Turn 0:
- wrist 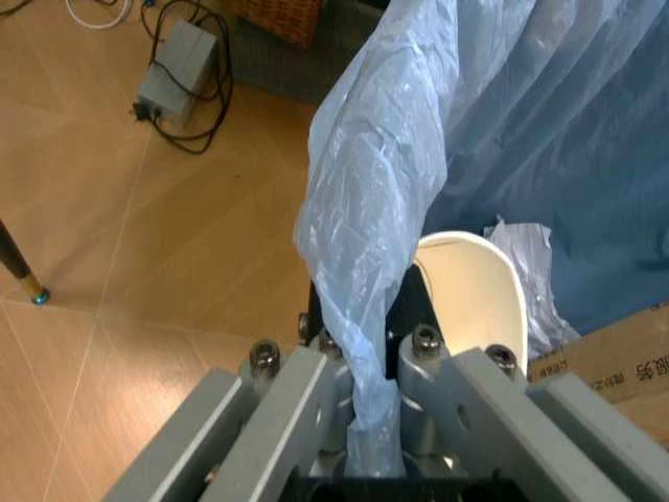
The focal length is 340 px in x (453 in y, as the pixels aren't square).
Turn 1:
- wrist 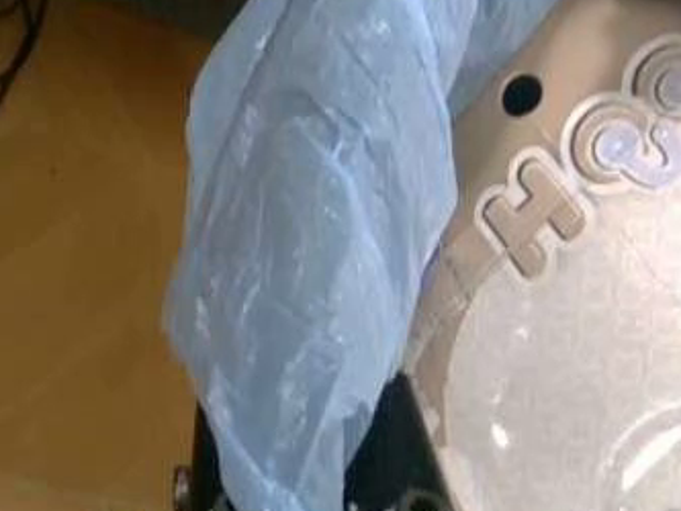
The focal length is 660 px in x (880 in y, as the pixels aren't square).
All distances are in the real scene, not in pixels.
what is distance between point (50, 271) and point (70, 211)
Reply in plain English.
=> Roughly 3.0 inches in a straight line.
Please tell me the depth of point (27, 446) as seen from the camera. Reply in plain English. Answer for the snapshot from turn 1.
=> Depth: 31.4 inches.
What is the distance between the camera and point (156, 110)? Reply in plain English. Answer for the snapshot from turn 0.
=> I'd say 37.8 inches.
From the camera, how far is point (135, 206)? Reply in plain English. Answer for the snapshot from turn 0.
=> 35.1 inches, roughly.
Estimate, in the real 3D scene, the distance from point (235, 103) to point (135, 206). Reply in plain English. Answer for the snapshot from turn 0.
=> Just about 14.7 inches.
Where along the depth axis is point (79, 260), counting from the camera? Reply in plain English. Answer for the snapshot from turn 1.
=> That's 35.8 inches.
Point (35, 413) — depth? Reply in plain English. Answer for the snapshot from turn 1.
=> That's 32.1 inches.
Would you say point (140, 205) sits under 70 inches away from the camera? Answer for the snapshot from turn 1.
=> Yes.
